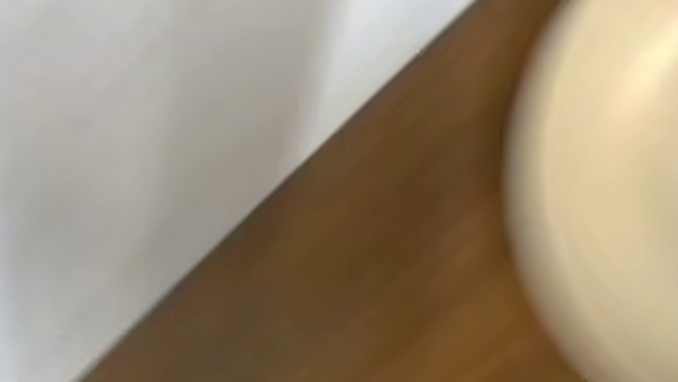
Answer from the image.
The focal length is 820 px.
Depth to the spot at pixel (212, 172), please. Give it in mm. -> roughly 406 mm
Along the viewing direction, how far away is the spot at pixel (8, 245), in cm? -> roughly 39.9 cm
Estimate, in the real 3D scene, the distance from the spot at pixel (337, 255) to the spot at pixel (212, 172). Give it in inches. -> roughly 2.8 in
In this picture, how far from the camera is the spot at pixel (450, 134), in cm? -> roughly 37.0 cm
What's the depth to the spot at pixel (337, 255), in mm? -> roughly 397 mm
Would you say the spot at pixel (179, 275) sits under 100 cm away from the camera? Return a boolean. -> true
